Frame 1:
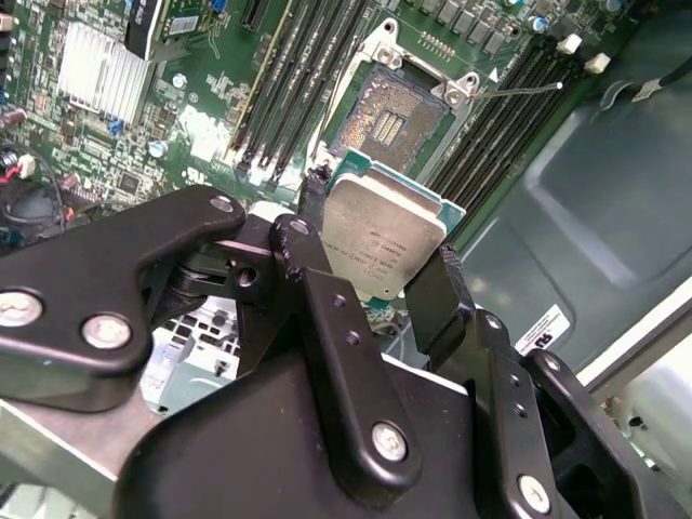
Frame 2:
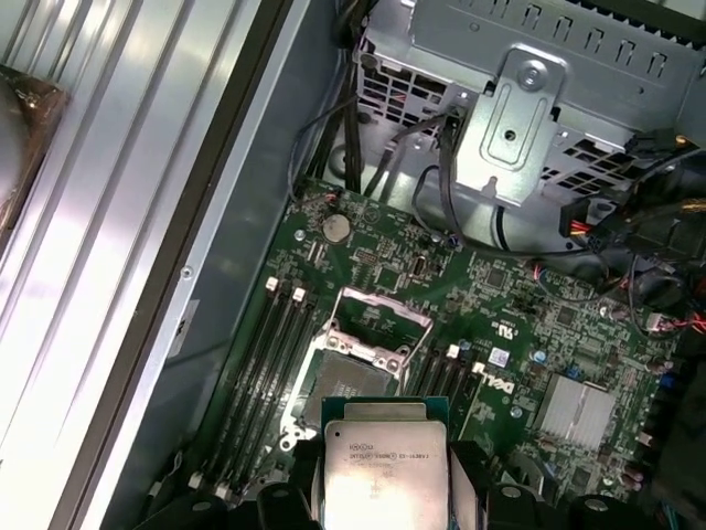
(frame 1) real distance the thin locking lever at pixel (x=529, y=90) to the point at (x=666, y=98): 2.6 inches.
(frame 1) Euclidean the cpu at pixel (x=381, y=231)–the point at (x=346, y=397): 3.5 inches.
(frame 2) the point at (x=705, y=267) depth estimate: 10.3 inches.
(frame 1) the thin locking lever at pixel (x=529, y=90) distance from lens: 9.6 inches.
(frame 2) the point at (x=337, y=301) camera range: 12.7 inches.
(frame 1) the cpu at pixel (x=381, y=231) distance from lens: 5.8 inches.
